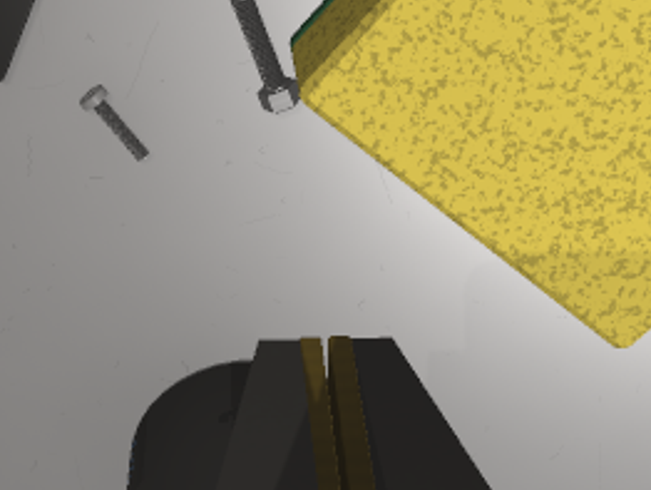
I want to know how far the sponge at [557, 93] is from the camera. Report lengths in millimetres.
253 mm, roughly.

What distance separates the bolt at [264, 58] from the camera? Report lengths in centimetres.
The camera is 27.4 cm from the bolt at [264, 58].

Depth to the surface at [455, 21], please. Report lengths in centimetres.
Somewhere near 24.2 cm.

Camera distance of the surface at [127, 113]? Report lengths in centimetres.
Depth: 28.5 cm.

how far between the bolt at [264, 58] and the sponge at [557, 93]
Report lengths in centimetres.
I'd say 7.2 cm.

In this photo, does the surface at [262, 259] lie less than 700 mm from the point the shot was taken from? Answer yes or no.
Yes

